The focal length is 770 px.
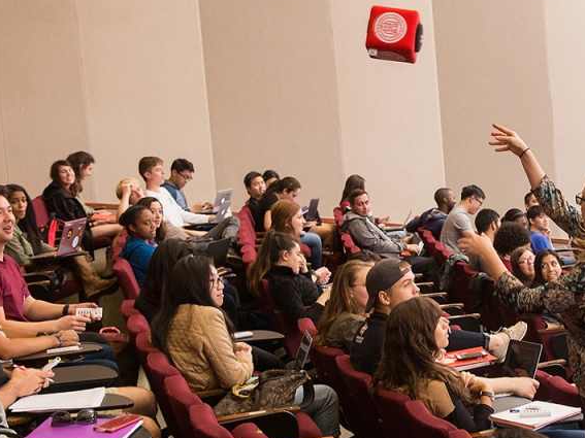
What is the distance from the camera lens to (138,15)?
769cm

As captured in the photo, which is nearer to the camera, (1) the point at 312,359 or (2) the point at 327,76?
(1) the point at 312,359

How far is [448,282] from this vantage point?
175 inches

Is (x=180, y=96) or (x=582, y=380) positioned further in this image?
(x=180, y=96)

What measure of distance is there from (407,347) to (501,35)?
23.4 feet

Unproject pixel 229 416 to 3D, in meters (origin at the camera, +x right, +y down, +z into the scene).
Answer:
(-0.18, 0.57, 2.20)

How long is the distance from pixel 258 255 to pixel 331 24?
4861mm

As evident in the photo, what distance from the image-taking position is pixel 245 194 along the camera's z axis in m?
8.08

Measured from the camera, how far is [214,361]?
2.54 metres

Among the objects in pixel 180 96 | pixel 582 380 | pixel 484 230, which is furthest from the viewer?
pixel 180 96

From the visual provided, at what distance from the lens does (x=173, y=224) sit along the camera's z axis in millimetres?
4969

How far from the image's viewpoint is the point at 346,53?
804cm

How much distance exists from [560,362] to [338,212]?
3.53 meters

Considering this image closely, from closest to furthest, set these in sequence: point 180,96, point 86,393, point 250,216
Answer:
point 86,393 → point 250,216 → point 180,96

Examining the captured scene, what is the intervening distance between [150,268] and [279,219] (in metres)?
1.32

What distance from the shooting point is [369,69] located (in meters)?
8.13

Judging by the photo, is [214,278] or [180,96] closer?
[214,278]

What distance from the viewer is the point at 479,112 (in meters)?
8.59

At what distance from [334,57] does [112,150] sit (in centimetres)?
246

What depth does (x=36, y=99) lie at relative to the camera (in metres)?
7.12

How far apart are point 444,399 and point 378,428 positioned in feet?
1.34

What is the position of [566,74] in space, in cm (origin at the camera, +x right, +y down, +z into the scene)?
(301, -158, 843)

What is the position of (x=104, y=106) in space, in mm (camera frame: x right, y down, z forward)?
(-1828, -1095, 7492)
